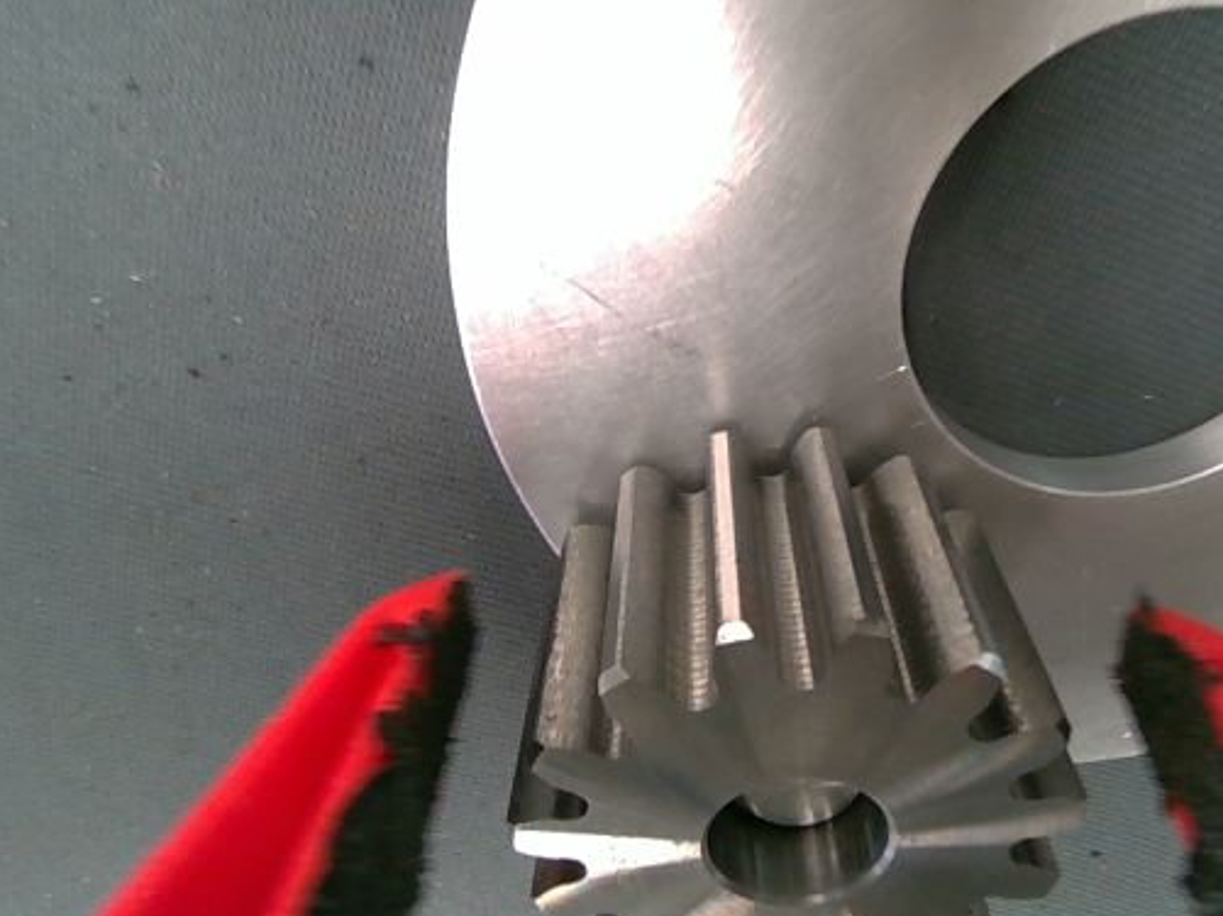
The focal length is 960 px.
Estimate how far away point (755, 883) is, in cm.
8.7
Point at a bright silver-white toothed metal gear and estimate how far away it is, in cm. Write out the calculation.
Location: (797, 738)
Opposite edges: (535, 699), (1055, 699)
Size in pixels = 1055 - 535 = 520 px
Physical size ≈ 4.4 cm
Depth = focal length · physical size / size in pixels = 960 · 4.4 / 520 = 8.1 cm
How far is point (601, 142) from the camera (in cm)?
8.8
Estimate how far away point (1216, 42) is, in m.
0.093
